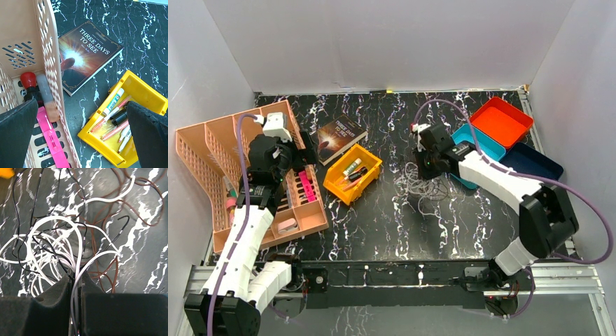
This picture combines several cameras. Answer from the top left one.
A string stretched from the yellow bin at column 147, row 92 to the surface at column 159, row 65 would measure 165 millimetres.
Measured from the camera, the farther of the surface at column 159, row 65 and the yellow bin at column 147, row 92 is the surface at column 159, row 65.
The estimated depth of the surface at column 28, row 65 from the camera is 327 millimetres.
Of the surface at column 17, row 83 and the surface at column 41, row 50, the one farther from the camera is the surface at column 17, row 83.
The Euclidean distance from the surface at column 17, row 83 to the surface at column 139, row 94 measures 294 millimetres.
